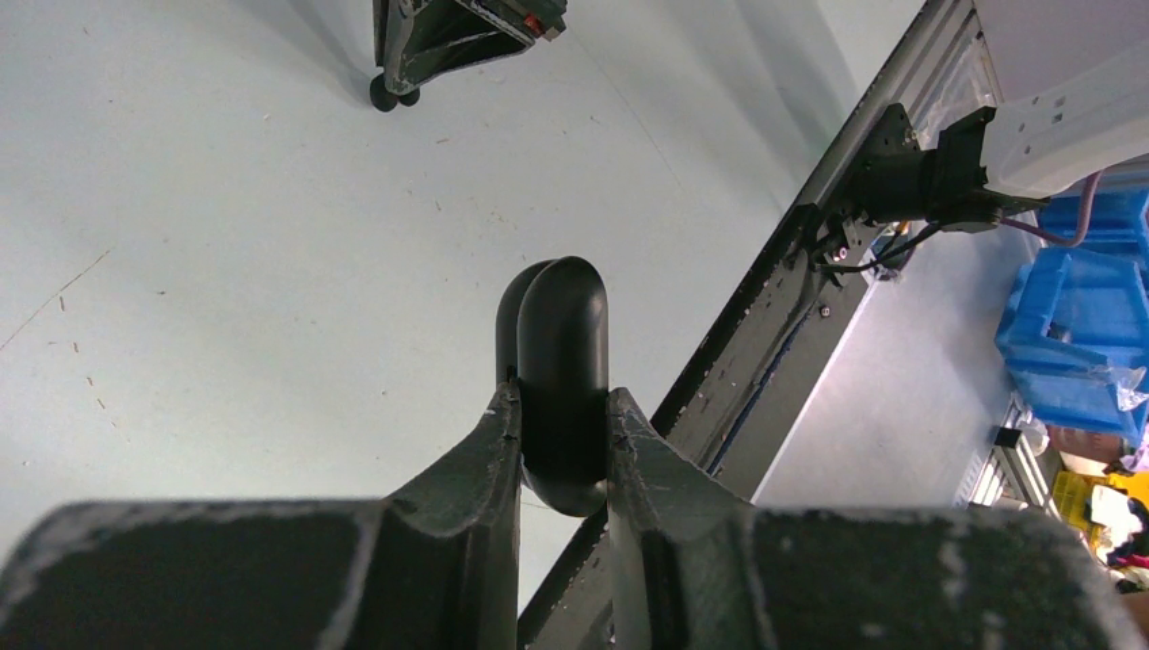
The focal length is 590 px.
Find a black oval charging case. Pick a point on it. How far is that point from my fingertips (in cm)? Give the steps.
Where the fingertips would meet: at (572, 400), depth ~ 14.9 cm
Black oval charging case: at (562, 366), depth ~ 13.6 cm
Ahead = object depth - fingertip depth = 13.6 - 14.9 = -1.3 cm
Right of the fingertips ~ -0.2 cm
Down from the fingertips ~ -1.0 cm
Distance = sqrt(ahead**2 + right**2 + down**2) = sqrt((-1.3)**2 + (-0.2)**2 + (-1.0)**2) = 1.7 cm
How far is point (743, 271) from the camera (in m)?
0.485
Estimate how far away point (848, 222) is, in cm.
54.1
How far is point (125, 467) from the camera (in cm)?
26.4
